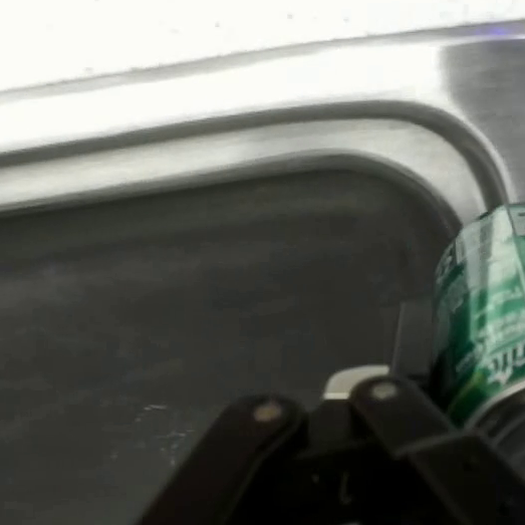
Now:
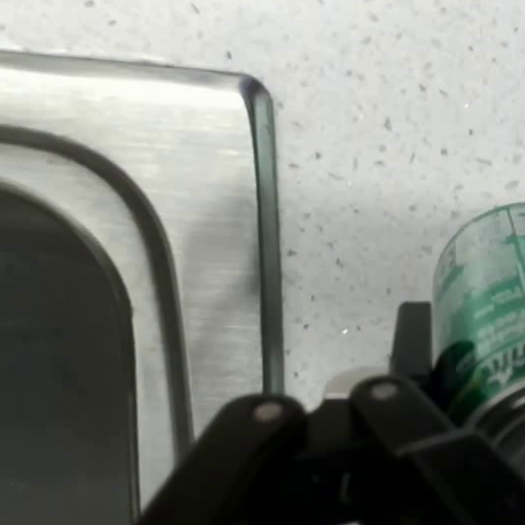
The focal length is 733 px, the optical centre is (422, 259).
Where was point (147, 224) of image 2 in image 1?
[479, 166]
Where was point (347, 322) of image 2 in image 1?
out of view
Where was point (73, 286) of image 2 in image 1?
[333, 261]
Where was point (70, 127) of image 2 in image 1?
[413, 92]
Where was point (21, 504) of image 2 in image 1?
hidden
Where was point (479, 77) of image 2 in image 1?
out of view
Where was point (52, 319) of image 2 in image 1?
[318, 294]
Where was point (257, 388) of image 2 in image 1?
out of view
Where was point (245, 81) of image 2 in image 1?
out of view
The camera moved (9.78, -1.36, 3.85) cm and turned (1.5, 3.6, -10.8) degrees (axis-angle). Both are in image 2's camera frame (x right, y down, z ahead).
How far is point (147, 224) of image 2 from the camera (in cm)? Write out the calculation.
Same point in image 1: (479, 166)
Lens distortion: small
Corrected for the turn = (479, 166) rotated by (-1.5, -3.6, 10.8) degrees = (448, 194)
Parallax in x = 448 - 147 = 301 px
Pixels from centre = 448 - 422 = 26 px
Depth = (focal length * move right - pixels from centre * move ahead) / parallax = (733 * 9.78 - 26 * 3.85) / 301 = (7168.74 - 100.1) / 301 = 7068.64 / 301 = 23.5 cm
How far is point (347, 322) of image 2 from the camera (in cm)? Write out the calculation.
Same point in image 1: out of view, so can't triangulate
Depth by eye ~ 24.5 cm
